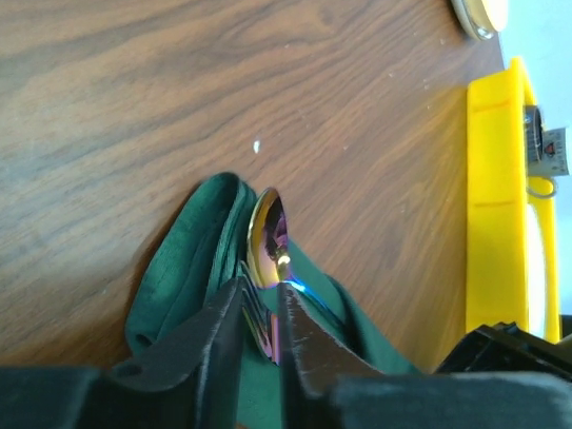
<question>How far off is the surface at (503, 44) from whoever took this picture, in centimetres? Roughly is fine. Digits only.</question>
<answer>79</answer>
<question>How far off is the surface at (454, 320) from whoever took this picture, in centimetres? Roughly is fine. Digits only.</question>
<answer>42</answer>
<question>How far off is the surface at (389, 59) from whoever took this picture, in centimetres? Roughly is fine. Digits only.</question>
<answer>35</answer>
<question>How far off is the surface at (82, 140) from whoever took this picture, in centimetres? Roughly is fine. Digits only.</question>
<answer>14</answer>
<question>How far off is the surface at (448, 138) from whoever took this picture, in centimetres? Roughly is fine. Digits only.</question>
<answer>45</answer>
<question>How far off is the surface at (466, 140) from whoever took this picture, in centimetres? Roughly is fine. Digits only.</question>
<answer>51</answer>
